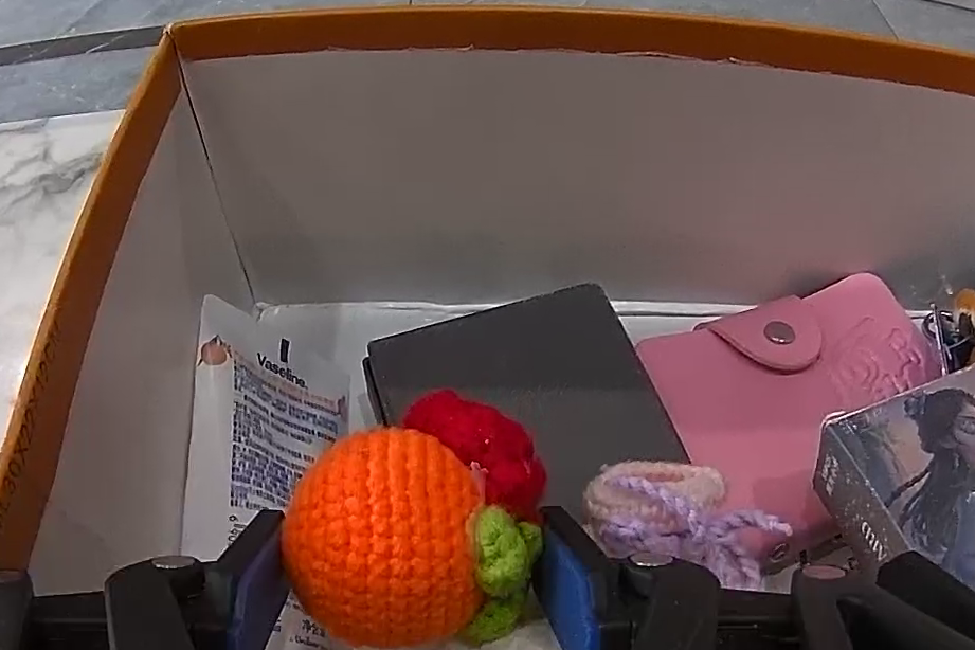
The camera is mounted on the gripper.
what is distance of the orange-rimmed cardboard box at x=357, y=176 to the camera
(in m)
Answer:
Around 0.213 meters
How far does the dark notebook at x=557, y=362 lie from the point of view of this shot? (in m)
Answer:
Around 0.210 meters
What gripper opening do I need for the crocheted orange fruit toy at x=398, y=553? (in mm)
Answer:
Around 44 millimeters
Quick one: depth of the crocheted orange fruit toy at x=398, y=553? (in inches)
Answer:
Around 4.7 inches
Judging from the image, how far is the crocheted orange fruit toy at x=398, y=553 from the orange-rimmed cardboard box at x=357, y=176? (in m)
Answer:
Around 0.122 meters
